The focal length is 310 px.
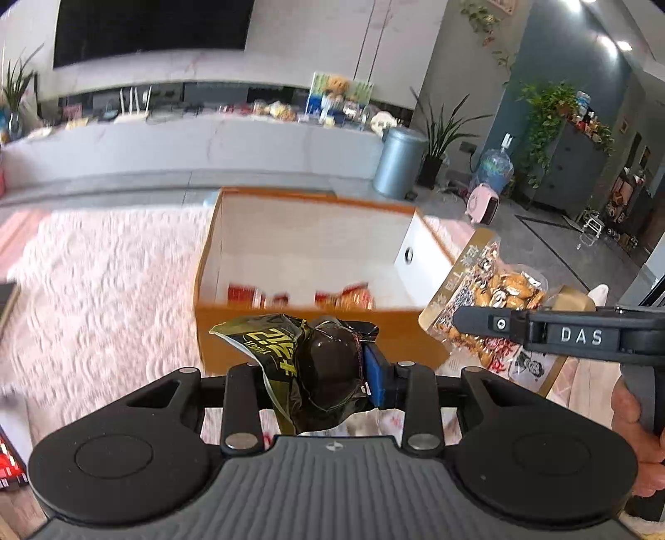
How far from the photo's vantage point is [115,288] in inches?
13.93

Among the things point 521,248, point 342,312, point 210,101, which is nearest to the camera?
point 342,312

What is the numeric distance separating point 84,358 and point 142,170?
5.095 ft

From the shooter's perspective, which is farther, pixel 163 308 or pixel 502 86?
pixel 502 86

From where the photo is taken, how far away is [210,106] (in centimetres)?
156.7

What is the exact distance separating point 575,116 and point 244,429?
3.208 m

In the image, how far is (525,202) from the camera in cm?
245.2

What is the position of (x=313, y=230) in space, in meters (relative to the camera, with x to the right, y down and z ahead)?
(-0.030, -0.070, 0.454)

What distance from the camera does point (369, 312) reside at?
0.886ft

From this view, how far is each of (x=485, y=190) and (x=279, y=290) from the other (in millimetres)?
1748

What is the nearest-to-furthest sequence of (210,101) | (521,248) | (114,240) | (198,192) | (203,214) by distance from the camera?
(114,240) → (203,214) → (198,192) → (210,101) → (521,248)

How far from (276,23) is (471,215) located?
168.4 cm

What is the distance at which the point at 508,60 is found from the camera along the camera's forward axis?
1.700 m

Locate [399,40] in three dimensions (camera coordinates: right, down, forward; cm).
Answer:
(41.6, -151.2, 152.0)

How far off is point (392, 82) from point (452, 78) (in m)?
0.488

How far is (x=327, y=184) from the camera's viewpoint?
1721mm

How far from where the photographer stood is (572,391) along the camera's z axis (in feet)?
1.273

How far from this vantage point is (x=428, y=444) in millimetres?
59

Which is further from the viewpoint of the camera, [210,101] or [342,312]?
[210,101]

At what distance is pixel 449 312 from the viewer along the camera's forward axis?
0.202m

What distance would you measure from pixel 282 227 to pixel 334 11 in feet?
5.616

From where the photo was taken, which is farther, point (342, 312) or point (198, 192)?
point (198, 192)

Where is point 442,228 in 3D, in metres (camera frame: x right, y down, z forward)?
(0.256, -0.118, 0.699)
